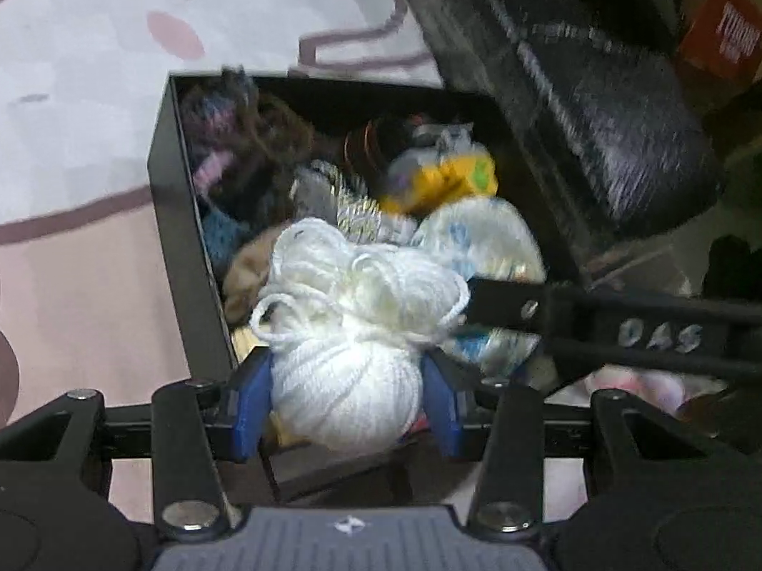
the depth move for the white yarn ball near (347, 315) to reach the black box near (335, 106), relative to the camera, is farther
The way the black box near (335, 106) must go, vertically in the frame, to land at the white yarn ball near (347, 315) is down.
